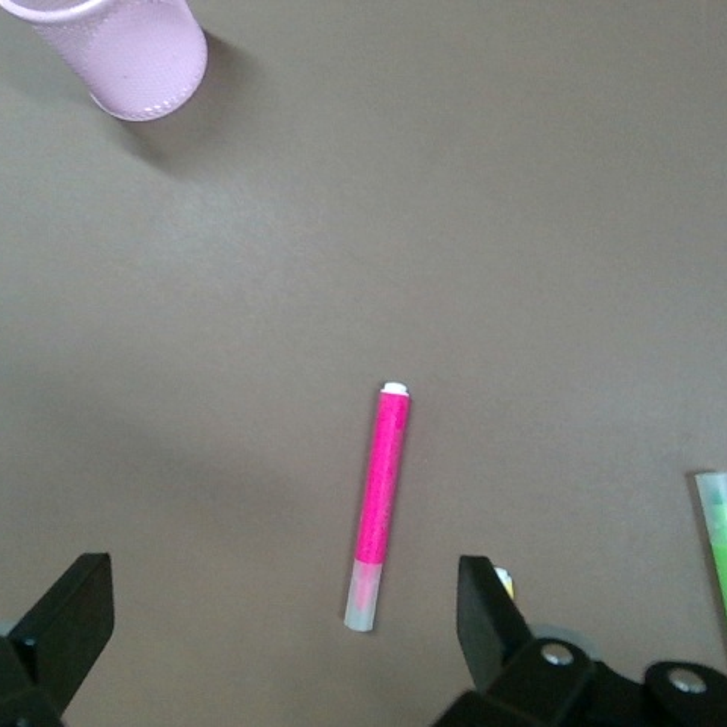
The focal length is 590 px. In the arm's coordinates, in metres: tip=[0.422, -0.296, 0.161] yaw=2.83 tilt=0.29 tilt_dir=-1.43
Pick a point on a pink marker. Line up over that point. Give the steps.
Pink marker: pixel (377, 500)
Going straight down, the gripper lands at: (344, 531)
Gap right in the picture ≈ 0.020 m
Gap up in the picture ≈ 0.017 m
Picture right, in the arm's axes = (cos(yaw), sin(yaw)) = (cos(2.83), sin(2.83)) = (-0.952, 0.307)
Picture up, in the arm's axes = (-sin(yaw), cos(yaw)) = (-0.307, -0.952)
Move = gap right × picture right + gap up × picture up = 0.020 × (-0.952, 0.307) + 0.017 × (-0.307, -0.952) = (-0.024, -0.010) m
Goal = tip + move = (0.422, -0.296) + (-0.024, -0.010) = (0.398, -0.306) m
Distance to move = √((-0.024)² + (-0.010)²) = 0.026 m
Lined up before moving (within 0.02 m)? 0.026 ≥ 0.02, so no
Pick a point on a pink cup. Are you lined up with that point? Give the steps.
Pink cup: pixel (121, 55)
Going straight down, the gripper lands at: (344, 531)
Gap right in the picture ≈ -0.101 m
Gap up in the picture ≈ 0.249 m
Picture right, in the arm's axes = (cos(yaw), sin(yaw)) = (cos(2.83), sin(2.83)) = (-0.952, 0.307)
Picture up, in the arm's axes = (-sin(yaw), cos(yaw)) = (-0.307, -0.952)
Move = gap right × picture right + gap up × picture up = -0.101 × (-0.952, 0.307) + 0.249 × (-0.307, -0.952) = (0.020, -0.268) m
Goal = tip + move = (0.422, -0.296) + (0.020, -0.268) = (0.442, -0.564) m
Distance to move = √(0.020² + (-0.268)²) = 0.269 m
Lined up (within 0.02 m)? 0.269 ≥ 0.02, so no
